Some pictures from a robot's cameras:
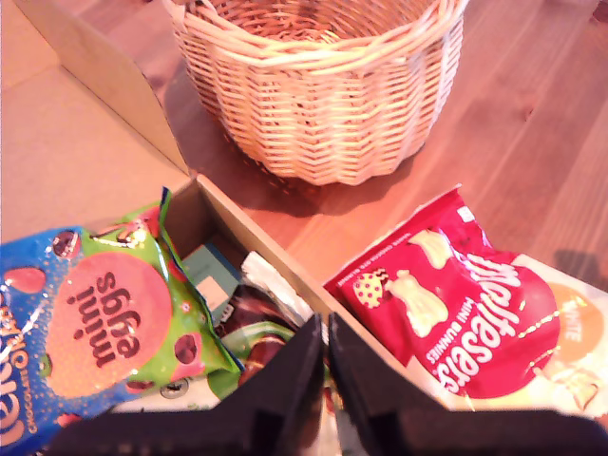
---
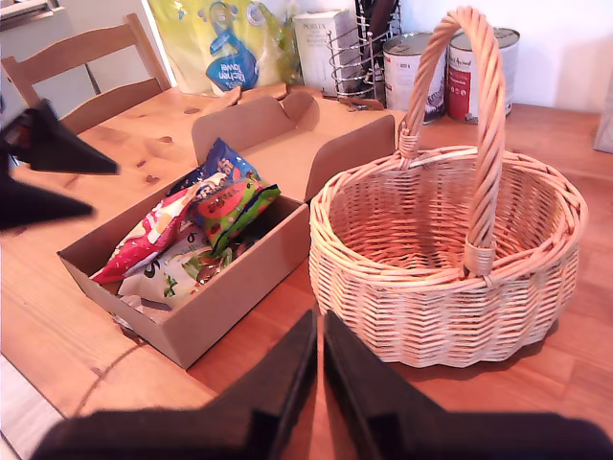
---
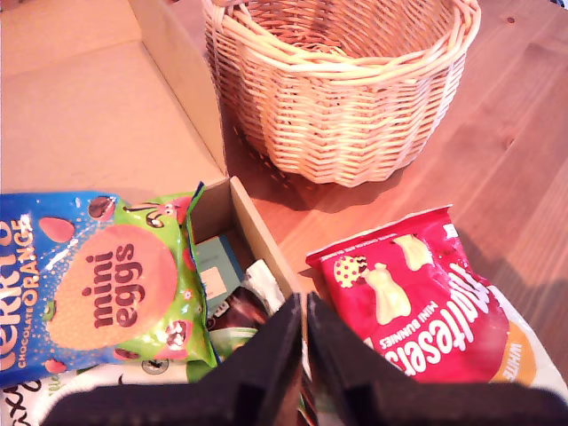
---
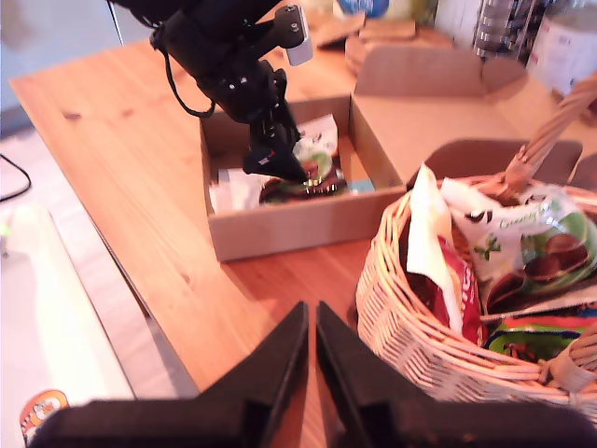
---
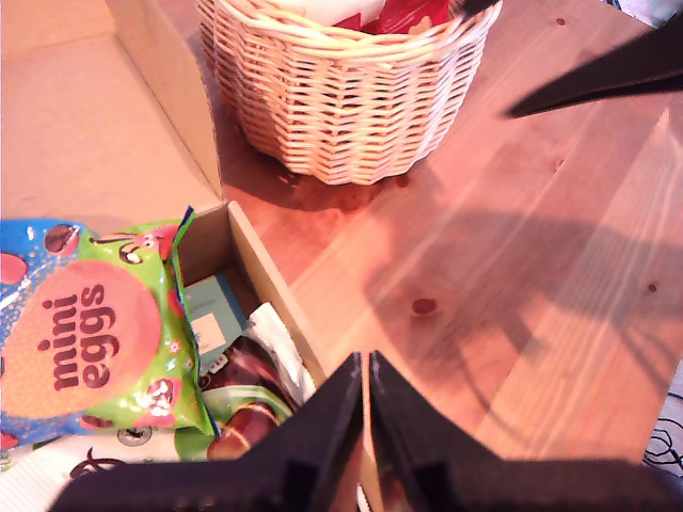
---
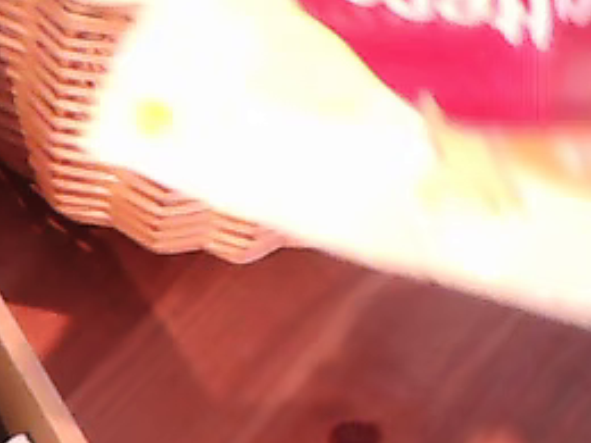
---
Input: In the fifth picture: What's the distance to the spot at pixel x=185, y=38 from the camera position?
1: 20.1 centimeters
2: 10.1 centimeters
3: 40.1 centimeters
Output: 3
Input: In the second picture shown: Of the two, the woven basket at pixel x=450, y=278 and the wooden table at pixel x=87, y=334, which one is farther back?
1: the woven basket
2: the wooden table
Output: 2
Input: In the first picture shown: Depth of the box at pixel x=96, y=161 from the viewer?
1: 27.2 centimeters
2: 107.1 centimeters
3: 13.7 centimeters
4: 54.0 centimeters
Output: 1
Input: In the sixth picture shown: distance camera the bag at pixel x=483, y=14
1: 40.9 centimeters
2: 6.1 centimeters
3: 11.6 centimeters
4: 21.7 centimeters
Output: 4
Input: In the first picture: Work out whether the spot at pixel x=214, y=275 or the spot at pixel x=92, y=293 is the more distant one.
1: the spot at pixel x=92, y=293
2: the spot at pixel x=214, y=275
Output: 2
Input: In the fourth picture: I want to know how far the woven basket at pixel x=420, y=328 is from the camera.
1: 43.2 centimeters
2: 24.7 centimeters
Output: 2
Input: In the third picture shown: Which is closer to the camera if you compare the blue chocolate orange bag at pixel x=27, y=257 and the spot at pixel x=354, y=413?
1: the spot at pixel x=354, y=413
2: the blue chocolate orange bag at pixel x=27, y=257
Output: 1
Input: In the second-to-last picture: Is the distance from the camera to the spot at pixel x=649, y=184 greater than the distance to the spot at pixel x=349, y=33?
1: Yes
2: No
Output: 1
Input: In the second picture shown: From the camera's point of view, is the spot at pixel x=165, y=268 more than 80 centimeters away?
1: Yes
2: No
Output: 2
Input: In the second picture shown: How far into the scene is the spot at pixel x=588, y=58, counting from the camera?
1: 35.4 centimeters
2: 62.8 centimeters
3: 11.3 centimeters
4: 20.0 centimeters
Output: 2
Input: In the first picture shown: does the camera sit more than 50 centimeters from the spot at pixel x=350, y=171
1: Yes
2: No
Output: 2
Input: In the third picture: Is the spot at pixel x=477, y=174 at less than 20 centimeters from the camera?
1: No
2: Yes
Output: 1
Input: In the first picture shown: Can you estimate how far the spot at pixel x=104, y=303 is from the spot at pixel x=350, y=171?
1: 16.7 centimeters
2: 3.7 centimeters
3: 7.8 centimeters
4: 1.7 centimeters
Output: 1
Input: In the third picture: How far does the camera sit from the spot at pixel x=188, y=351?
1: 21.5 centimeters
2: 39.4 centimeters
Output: 1
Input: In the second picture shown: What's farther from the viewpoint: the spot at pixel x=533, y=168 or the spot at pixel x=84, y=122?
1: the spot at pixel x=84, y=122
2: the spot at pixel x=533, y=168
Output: 1
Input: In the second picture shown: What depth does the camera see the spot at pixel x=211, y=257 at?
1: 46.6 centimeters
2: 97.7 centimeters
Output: 1
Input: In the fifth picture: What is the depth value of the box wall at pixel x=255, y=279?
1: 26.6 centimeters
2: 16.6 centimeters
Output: 1
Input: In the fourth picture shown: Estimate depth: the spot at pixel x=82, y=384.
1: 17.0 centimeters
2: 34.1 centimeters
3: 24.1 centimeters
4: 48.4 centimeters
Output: 2
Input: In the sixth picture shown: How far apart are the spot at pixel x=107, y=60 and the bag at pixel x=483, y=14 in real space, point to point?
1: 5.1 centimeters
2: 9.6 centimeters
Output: 2
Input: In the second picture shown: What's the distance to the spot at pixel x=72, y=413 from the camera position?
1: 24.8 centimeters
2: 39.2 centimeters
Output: 2
